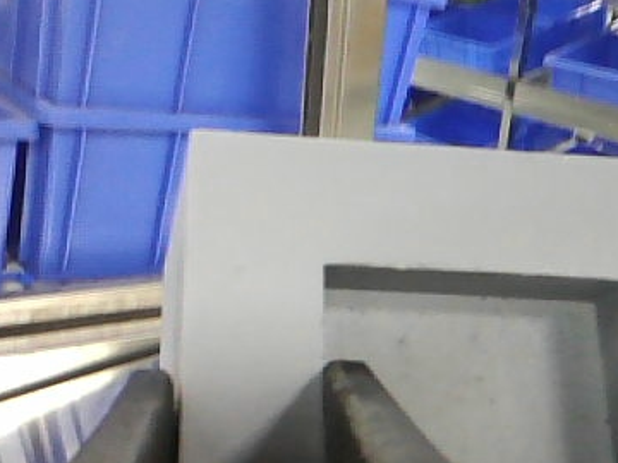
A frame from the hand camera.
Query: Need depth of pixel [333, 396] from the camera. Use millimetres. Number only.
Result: 113
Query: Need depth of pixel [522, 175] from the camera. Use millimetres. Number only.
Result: 136
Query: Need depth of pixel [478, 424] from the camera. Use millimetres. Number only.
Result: 132
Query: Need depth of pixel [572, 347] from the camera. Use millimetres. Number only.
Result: 139
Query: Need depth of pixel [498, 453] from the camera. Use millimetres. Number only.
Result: 131
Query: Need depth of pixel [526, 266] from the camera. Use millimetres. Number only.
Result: 132
